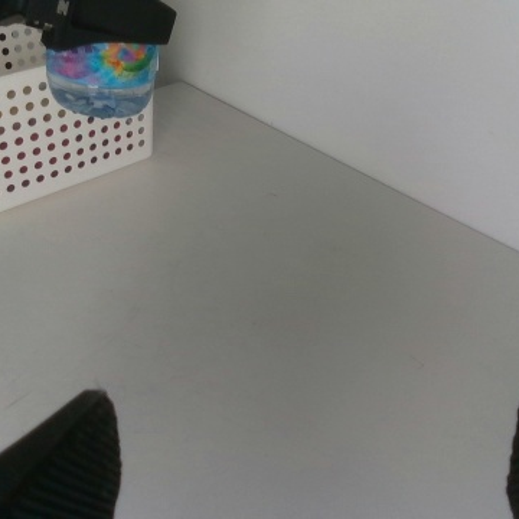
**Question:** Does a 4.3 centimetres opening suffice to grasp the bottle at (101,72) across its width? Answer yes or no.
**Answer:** no

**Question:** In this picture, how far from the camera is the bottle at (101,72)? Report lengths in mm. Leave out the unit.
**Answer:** 369

